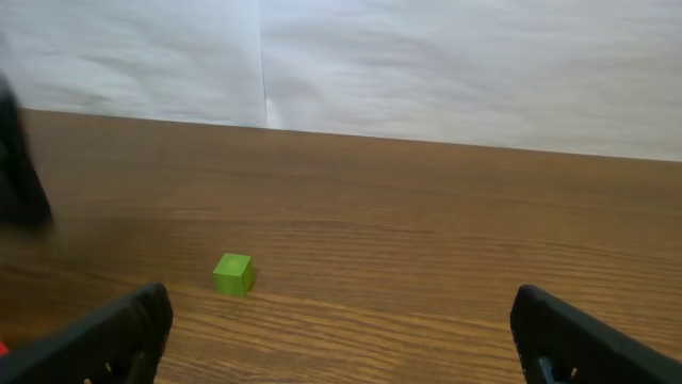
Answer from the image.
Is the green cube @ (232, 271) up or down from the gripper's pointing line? down
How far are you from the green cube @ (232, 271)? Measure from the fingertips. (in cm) 23.0 cm
